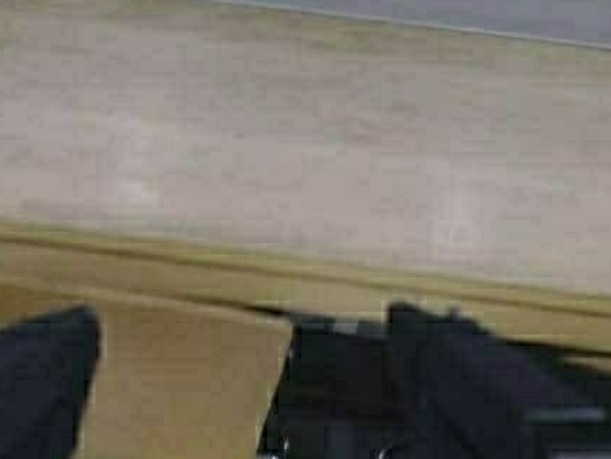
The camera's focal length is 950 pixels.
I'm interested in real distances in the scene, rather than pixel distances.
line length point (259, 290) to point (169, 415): 16.3 cm.
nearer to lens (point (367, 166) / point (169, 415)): Point (169, 415).
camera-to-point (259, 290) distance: 100.3 cm.
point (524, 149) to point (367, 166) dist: 19.3 cm.
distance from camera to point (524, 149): 113.6 cm.
